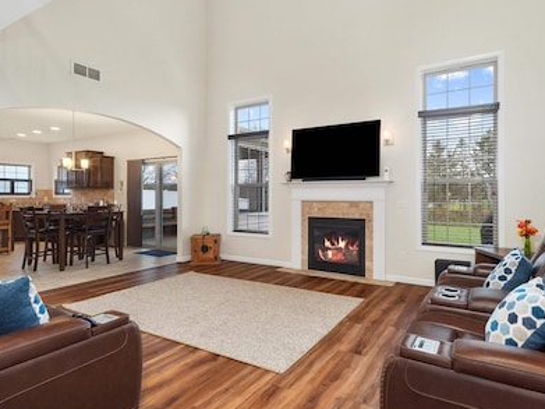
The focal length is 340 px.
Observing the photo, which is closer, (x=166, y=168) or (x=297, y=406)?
(x=297, y=406)

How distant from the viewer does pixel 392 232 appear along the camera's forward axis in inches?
193

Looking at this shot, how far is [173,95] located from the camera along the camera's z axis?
6418 mm

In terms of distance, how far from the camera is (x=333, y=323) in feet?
10.9

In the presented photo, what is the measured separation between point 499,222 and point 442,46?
2.49 m

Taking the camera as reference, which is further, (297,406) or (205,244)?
(205,244)

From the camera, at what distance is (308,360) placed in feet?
8.57

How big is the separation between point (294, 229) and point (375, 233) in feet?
4.55

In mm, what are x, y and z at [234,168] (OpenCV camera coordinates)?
(-696, -714, 6748)

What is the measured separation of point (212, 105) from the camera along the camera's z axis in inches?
273

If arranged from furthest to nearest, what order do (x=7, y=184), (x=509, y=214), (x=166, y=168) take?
(x=7, y=184)
(x=166, y=168)
(x=509, y=214)

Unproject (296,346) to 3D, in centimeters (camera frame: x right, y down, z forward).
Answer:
(21, 117, 283)

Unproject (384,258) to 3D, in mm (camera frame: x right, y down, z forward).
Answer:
(1666, 797, 4936)

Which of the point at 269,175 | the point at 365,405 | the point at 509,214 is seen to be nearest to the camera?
the point at 365,405

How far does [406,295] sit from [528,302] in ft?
9.35

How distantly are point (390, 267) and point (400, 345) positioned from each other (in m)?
3.70

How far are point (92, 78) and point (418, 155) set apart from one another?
16.1 ft

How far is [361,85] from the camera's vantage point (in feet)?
16.9

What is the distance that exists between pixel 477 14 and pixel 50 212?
7168 millimetres

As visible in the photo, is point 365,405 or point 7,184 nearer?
point 365,405

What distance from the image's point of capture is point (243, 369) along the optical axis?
8.27 feet

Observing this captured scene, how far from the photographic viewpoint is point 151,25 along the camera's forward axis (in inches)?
239

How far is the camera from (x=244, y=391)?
2237mm
